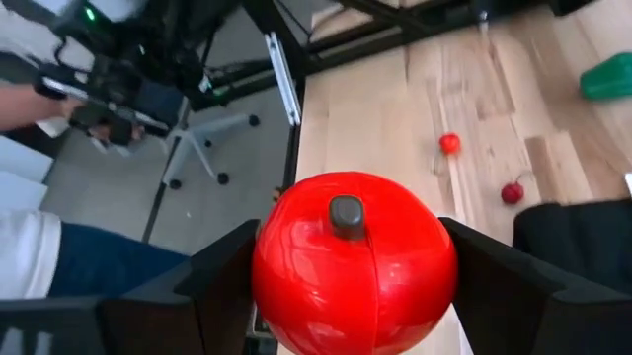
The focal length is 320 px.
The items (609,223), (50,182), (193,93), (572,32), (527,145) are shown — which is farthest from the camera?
(50,182)

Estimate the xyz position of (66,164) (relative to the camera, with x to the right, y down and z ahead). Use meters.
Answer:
(-2.243, -0.127, 2.790)

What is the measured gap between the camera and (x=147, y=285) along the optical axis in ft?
0.210

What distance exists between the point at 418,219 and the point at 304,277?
0.034 m

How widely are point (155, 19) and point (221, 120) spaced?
140.9 centimetres

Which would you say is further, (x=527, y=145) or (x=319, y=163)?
(x=319, y=163)

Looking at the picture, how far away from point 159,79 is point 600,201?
676 millimetres

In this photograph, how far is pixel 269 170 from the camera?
1.664m

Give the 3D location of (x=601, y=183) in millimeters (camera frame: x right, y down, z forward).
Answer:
(288, 5, 327)

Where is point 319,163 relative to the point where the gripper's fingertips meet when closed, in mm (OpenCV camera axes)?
(-14, -42, 392)

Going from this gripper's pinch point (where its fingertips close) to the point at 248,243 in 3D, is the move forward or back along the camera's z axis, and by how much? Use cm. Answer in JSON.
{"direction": "back", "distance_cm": 2.1}

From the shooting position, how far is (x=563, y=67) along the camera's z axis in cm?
40.1

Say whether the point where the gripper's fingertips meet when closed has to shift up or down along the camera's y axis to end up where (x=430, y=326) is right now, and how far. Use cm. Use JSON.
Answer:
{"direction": "down", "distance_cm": 1.9}

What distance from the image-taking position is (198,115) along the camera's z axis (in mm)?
2094

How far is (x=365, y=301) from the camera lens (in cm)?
7.3

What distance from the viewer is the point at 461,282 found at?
0.087m

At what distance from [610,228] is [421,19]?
1.270 feet

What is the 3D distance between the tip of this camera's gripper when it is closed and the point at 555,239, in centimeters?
28.6

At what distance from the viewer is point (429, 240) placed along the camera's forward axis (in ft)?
0.270

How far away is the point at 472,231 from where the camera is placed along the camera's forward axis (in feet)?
0.309

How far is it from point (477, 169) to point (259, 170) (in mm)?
1405

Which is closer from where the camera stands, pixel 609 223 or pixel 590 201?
pixel 609 223

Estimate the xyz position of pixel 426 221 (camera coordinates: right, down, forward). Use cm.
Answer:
(2.8, 1.2, 8.6)

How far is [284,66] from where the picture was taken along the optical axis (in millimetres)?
553

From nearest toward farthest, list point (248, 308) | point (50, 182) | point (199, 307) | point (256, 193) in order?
point (199, 307) < point (248, 308) < point (256, 193) < point (50, 182)

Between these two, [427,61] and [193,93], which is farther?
[193,93]
